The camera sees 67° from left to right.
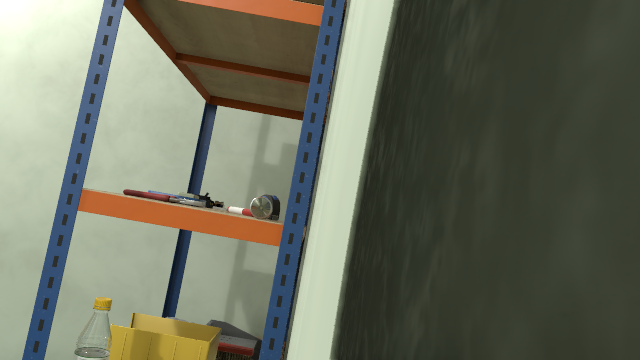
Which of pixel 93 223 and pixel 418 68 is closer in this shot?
pixel 418 68

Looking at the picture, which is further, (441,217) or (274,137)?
(274,137)

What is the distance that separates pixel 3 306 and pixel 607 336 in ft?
8.44

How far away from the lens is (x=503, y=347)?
0.23m

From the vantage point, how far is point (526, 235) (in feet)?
0.75

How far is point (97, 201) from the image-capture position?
881mm

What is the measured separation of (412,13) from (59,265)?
0.75 metres

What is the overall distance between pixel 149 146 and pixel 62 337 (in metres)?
0.94

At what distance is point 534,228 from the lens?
0.726 ft

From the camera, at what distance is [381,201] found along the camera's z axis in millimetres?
742

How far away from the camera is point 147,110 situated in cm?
225.9

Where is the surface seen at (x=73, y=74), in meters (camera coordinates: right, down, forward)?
(-1.161, -0.497, 2.268)

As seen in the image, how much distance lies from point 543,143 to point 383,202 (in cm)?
49.4

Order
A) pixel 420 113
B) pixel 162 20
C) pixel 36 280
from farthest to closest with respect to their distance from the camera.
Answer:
pixel 36 280, pixel 162 20, pixel 420 113

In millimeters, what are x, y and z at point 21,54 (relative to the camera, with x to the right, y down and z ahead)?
(-1408, -592, 2271)

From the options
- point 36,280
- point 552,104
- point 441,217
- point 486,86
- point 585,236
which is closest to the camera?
point 585,236

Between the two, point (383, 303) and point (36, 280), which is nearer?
point (383, 303)

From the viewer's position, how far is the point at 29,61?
2269mm

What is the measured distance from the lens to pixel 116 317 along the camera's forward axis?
2.17 meters

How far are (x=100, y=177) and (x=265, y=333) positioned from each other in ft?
5.47

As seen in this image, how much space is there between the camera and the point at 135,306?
2178 millimetres

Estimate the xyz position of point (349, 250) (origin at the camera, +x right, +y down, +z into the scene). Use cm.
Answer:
(7.0, 16.6, 113.6)

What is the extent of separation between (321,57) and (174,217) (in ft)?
1.33
